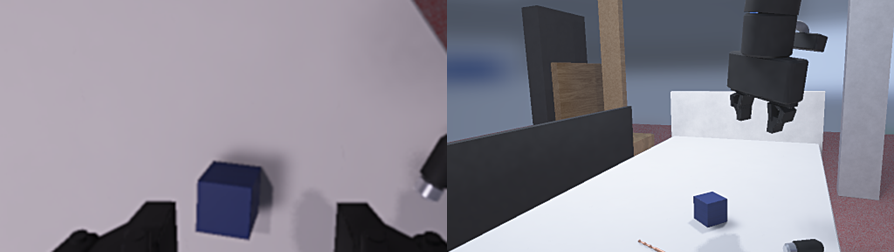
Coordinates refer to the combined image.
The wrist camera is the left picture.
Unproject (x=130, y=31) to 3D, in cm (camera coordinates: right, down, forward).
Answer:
(-7.3, -7.5, 28.7)

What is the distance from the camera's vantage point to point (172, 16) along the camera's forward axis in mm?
274

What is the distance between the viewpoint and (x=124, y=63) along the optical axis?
295 mm

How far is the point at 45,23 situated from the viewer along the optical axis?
30.4 centimetres

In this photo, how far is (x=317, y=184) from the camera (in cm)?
27.8

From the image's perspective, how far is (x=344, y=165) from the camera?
26.9 centimetres

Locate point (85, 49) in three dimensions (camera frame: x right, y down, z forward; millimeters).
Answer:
(-112, -63, 301)

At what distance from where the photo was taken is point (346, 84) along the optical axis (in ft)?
0.829

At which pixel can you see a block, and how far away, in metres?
(227, 200), 0.258 metres

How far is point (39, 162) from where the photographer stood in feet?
1.122

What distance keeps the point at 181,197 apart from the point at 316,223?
0.112 metres

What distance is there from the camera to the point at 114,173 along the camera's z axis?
32.4cm

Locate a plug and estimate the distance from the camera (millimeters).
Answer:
(443,167), 230 millimeters
